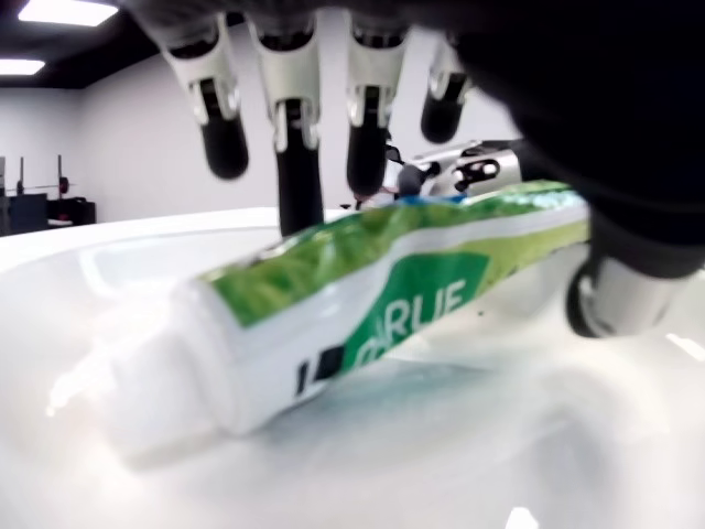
For the surface at 433,176 and the surface at 35,225, which is farther from the camera? Reply in plain English.
=> The surface at 35,225 is the farther one.
In this picture, how far from the camera is the surface at 501,165? Reply in plain English.
=> Approximately 15.4 cm.
Estimate the real-world distance between the surface at 433,176 and the surface at 461,162. Reply in plain English.
=> Approximately 1.5 cm.
Please report the distance between the lens and the surface at 461,162. Reply in plain English.
=> Its depth is about 16.6 cm.
What distance is there between the surface at 35,225 and the surface at 501,165? Reply in plain English.
=> Just about 458.0 cm.
